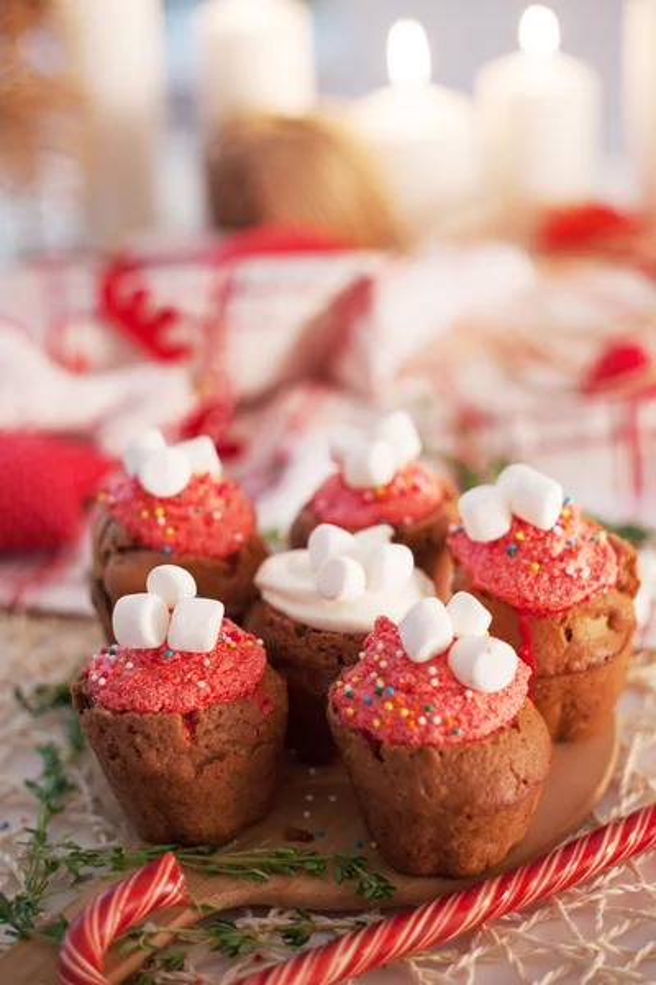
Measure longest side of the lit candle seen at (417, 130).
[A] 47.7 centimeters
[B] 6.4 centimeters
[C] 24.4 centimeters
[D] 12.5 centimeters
[D]
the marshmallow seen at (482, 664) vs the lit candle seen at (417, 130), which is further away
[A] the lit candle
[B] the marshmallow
[A]
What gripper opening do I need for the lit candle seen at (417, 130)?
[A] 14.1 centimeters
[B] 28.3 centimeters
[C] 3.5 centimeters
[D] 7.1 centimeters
[D]
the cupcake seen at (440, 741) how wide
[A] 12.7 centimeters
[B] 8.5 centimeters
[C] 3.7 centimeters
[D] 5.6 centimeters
[D]
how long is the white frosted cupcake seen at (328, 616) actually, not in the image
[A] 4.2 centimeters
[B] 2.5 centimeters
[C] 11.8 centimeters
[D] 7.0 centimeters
[D]
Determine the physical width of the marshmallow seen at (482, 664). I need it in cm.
1.5 centimeters
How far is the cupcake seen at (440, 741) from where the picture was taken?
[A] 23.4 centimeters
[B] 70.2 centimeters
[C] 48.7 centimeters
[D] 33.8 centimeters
[C]
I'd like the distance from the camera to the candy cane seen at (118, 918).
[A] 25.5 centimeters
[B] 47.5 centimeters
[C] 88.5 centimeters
[B]
